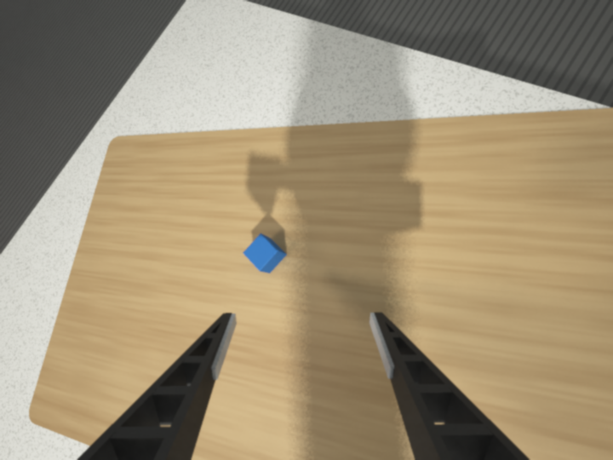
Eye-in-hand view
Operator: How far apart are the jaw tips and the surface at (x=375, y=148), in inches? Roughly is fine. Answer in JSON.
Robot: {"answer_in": 5}
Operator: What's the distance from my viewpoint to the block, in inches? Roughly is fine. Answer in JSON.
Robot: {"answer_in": 7}
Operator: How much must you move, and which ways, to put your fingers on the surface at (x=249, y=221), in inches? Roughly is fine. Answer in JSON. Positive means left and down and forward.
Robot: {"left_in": 2, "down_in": -1, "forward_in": 4}
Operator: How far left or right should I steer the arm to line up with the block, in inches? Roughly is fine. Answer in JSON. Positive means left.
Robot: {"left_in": 1}
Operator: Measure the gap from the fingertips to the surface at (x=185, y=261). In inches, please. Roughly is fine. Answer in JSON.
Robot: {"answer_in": 6}
